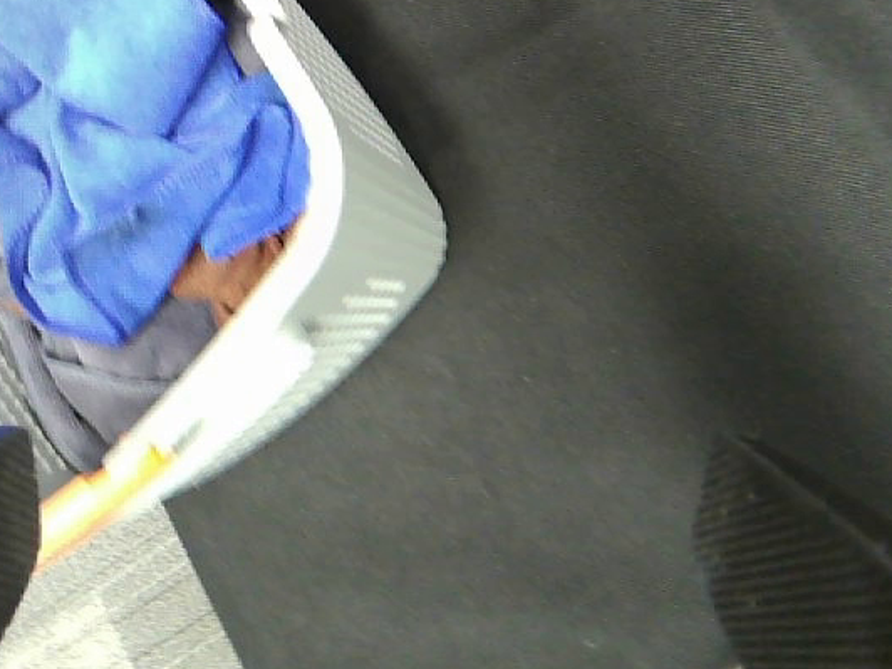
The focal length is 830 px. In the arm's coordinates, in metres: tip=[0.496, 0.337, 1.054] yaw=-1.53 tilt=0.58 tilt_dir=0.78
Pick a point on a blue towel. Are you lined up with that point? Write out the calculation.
Blue towel: pixel (37, 46)
Spot straight below the gripper: (618, 373)
Offset right in the image ≈ -0.282 m
Offset up in the image ≈ 0.163 m
Image right, in the arm's axes = (cos(yaw), sin(yaw)) = (cos(-1.53), sin(-1.53)) = (0.041, -0.999)
Image up, in the arm's axes = (-sin(yaw), cos(yaw)) = (0.999, 0.041)
Move = offset right × image right + offset up × image up = -0.282 × (0.041, -0.999) + 0.163 × (0.999, 0.041) = (0.151, 0.288) m
Target = tip + move = (0.496, 0.337) + (0.151, 0.288) = (0.647, 0.625) m
Distance to move = √(0.151² + 0.288²) = 0.325 m
Lined up (within 0.02 m)? 0.325 ≥ 0.02, so no
